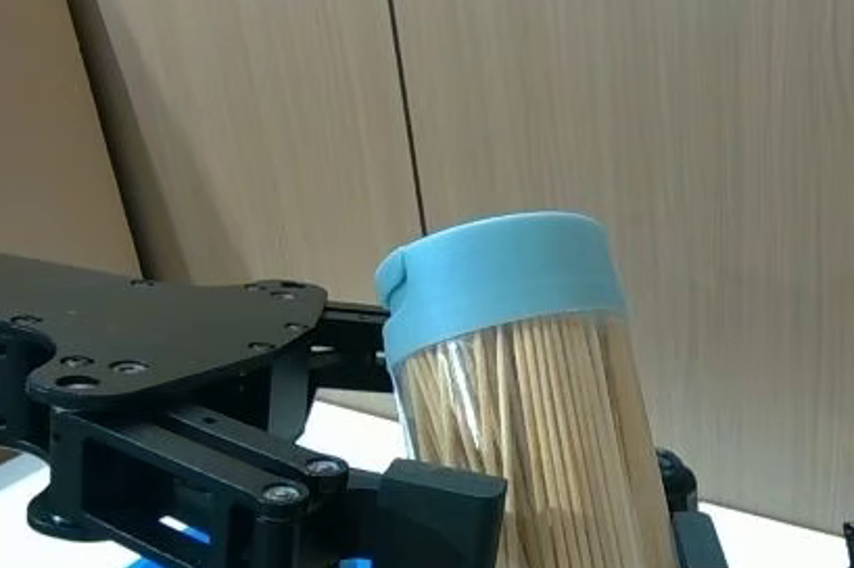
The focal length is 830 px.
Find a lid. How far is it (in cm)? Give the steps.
Pixel: (487, 272)
Edge pixels: (385, 304), (609, 253)
Span in pixels = sqrt((609 - 385)^2 + (304 - 253)^2) = 230 px
Real span ≈ 4.1 cm
Depth = focal length * real span / span in pixels = 830 * 4.1 / 230 = 14.8 cm
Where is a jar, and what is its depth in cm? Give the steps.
Pixel: (506, 335)
Edge pixels: (451, 465), (648, 423)
Span in pixels = sqrt((648 - 451)^2 + (465 - 423)^2) = 201 px
Real span ≈ 3.5 cm
Depth = focal length * real span / span in pixels = 830 * 3.5 / 201 = 14.5 cm
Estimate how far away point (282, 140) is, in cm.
74.2
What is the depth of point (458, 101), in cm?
62.7
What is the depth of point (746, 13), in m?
0.494
